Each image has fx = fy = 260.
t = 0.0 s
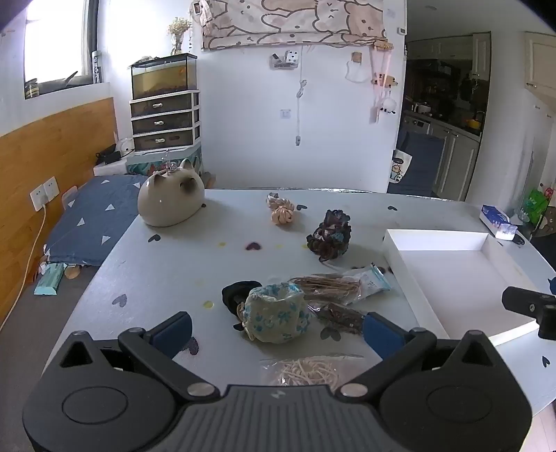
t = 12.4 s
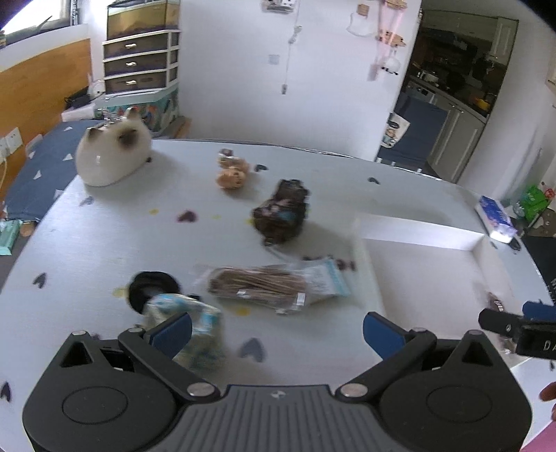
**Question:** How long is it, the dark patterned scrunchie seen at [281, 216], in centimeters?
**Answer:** 9.4 cm

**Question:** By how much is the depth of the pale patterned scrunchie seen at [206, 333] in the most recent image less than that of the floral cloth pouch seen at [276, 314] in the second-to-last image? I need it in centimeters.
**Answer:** 8.4 cm

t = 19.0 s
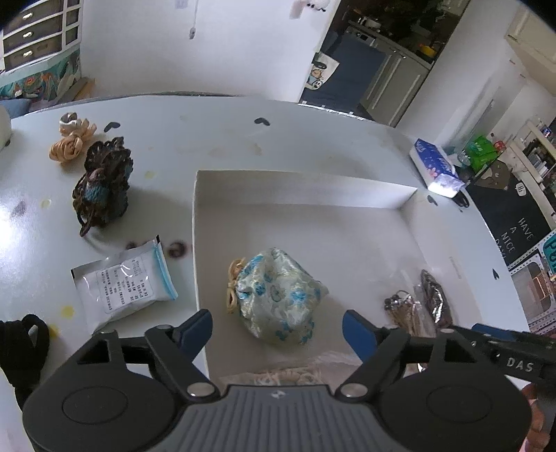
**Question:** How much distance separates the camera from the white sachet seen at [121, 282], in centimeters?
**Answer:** 20.8 cm

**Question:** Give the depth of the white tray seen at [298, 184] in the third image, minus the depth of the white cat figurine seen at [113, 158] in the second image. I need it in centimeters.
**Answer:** -9.9 cm

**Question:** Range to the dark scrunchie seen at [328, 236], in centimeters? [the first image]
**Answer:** 45.3 cm

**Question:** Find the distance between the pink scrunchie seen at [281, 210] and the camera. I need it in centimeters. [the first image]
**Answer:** 54.4 cm

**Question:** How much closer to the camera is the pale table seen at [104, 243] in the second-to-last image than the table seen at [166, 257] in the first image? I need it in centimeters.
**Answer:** 13.3 cm

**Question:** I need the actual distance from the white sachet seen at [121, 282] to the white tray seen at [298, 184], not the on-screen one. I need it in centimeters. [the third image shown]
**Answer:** 21.6 cm

